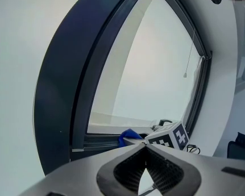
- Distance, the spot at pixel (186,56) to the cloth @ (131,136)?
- I'd say 25 in.
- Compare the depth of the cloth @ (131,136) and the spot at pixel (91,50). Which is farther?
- It's the cloth @ (131,136).
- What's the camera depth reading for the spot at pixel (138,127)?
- Estimated at 16 in.
